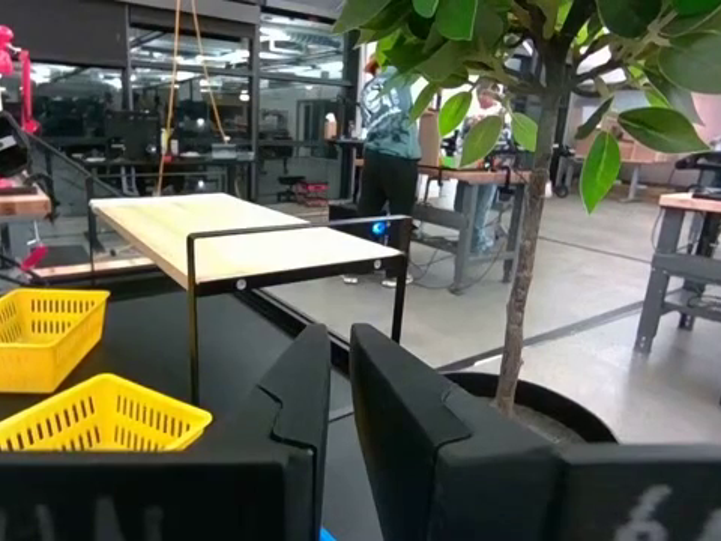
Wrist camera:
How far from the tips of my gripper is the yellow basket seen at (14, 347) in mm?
424

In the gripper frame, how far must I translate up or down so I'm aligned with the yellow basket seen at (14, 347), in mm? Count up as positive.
-162

